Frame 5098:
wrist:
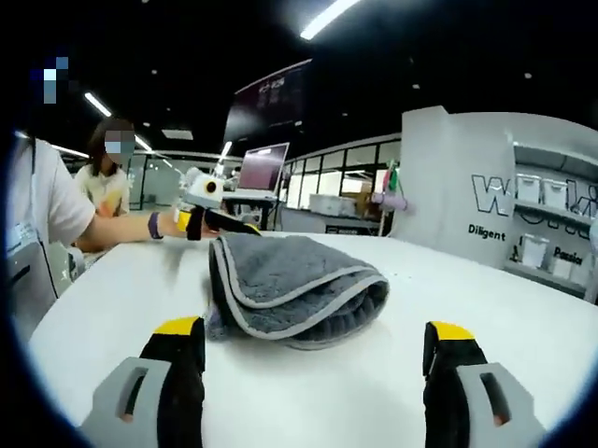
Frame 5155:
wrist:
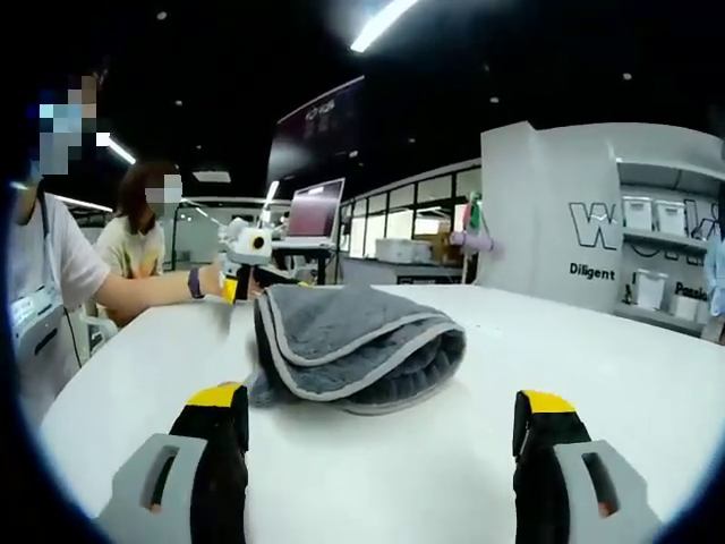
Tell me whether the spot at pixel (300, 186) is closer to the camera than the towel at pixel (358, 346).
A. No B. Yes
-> A
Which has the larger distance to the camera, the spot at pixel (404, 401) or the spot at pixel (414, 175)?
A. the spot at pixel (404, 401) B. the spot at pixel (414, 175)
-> B
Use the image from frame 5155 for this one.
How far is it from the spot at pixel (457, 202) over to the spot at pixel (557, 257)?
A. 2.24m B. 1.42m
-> A
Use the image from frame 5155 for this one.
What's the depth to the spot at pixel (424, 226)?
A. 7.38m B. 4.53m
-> B
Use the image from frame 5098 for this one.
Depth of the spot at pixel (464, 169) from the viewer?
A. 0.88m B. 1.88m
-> B
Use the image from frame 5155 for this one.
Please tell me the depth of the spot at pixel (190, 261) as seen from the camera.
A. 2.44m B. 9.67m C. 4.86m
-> C
